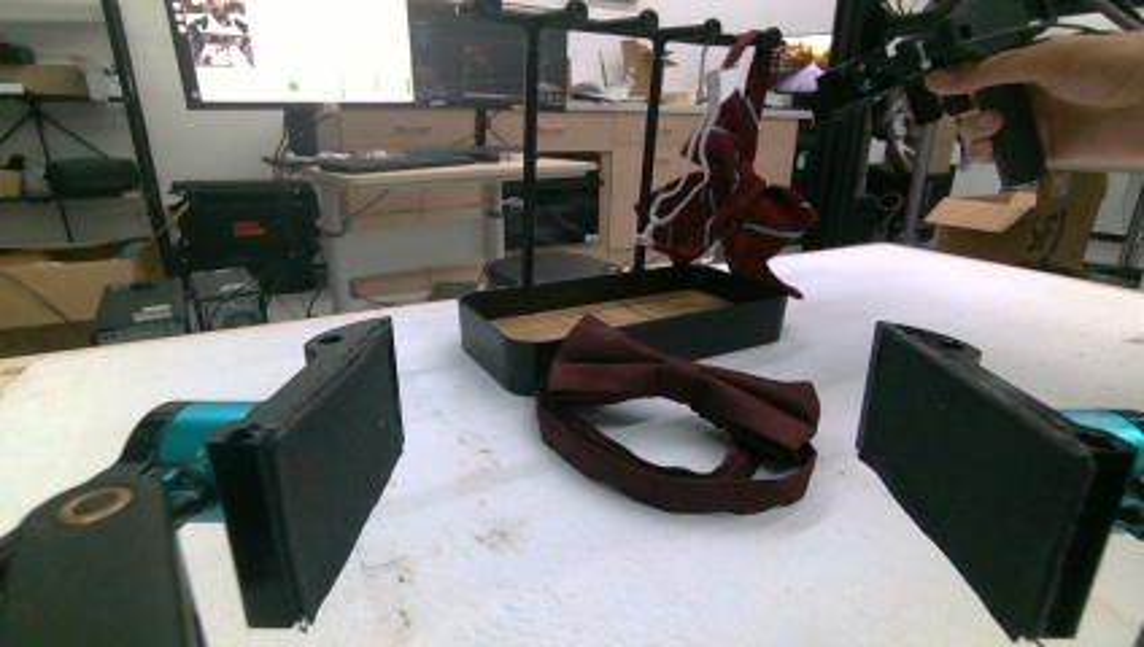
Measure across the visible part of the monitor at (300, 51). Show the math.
True size ≈ 58.0 cm
Endpoints: (177, 55), (409, 49)
Size in the image = √((409 − 177)² + (55 − 49)²) = 232 px
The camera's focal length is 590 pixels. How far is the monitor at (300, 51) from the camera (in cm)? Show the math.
Distance = focal length × true size ÷ size in the image = 590 × 58.0 ÷ 232 = 147.5 cm
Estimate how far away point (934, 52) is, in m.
0.320
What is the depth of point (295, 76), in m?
1.490
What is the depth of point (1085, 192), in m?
1.783
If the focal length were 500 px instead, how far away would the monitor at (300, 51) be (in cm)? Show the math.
Distance = focal length × true size ÷ size in the image = 500 × 58.0 ÷ 232 = 125.0 cm
